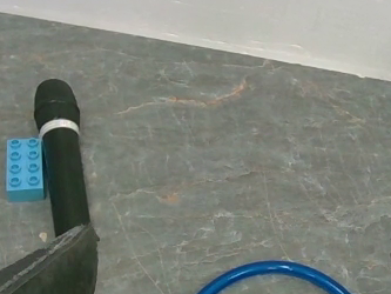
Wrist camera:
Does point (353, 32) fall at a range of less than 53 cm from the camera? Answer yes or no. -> no
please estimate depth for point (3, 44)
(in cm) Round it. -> about 65 cm
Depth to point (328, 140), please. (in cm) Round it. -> about 62 cm
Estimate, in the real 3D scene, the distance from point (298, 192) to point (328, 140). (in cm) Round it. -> about 10 cm
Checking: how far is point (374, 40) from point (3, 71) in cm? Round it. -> about 48 cm
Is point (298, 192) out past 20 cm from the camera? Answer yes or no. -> yes
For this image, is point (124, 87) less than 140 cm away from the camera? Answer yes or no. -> yes
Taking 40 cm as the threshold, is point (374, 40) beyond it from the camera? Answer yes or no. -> yes
